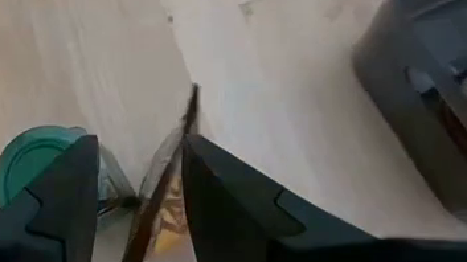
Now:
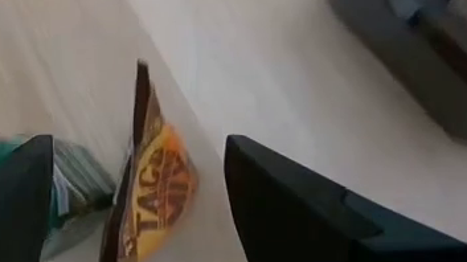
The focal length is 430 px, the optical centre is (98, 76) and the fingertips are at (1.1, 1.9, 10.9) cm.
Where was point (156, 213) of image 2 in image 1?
[175, 218]
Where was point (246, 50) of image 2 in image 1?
[272, 95]
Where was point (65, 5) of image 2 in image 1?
[115, 23]
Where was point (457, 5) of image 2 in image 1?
[466, 89]
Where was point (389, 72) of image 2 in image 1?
[398, 139]
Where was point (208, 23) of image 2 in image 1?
[241, 63]
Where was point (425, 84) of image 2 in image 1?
[428, 154]
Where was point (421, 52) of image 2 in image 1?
[429, 125]
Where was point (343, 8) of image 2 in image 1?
[365, 73]
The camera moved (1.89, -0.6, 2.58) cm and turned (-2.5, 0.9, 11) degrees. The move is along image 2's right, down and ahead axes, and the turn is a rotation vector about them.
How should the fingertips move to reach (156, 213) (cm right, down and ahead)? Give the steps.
Same point in image 1: (175, 218)
Lens distortion: small
With the camera's turn undone = (175, 218) rotated by (2.5, -0.9, -11) degrees = (191, 181)
Shift in x = 191 - 156 = 35 px
Pixels from centre = 191 - 98 = 93 px
Depth = (focal length * move right - pixels from centre * move ahead) / shift = (430 * 1.89 - 93 * 2.58) / 35 = (812.7 - 239.94) / 35 = 572.76 / 35 = 16.4 cm
Right of the camera = (x - centre x) * depth / focal length = (156 - 98) * 16.4 / 430 = 2.2 cm
Down from the camera = (y - centre y) * depth / focal length = (213 - 76) * 16.4 / 430 = 5.2 cm
From the fingertips = (right, down, depth) - fingertips = (2.2, 5.2, 16.4) - (1.1, 1.9, 10.9) = (1.1, 3.3, 5.5) cm
Would closing now pinch that exact spot? no
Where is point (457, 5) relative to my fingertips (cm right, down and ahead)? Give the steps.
Same point in image 1: (466, 89)
Lens distortion: small
With the camera's turn undone = (466, 89) rotated by (2.5, -0.9, -11) degrees = (450, 1)
Shift in x = 450 - 457 = -7 px, too small to triangulate
Depth by eye: about 16.1 cm
Right of the camera: about 13.6 cm
Down from the camera: about -2.7 cm
From the fingertips = (right, down, depth) - fingertips = (13.6, -2.7, 16.1) - (1.1, 1.9, 10.9) = (12.5, -4.6, 5.2) cm
Would closing now pinch that exact spot? no
